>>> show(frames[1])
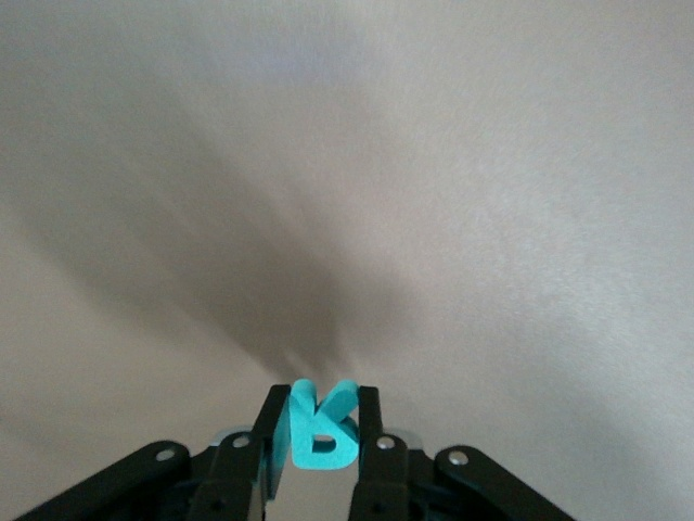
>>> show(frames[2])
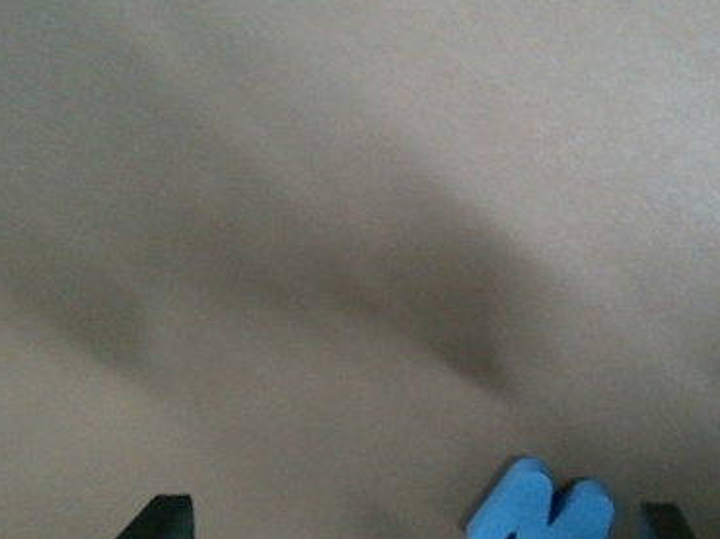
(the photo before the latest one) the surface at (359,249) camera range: 6.9 inches
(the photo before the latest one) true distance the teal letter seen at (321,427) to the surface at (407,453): 1.7 inches
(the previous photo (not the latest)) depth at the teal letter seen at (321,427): 5.9 inches
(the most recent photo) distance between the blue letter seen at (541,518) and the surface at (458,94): 4.7 inches
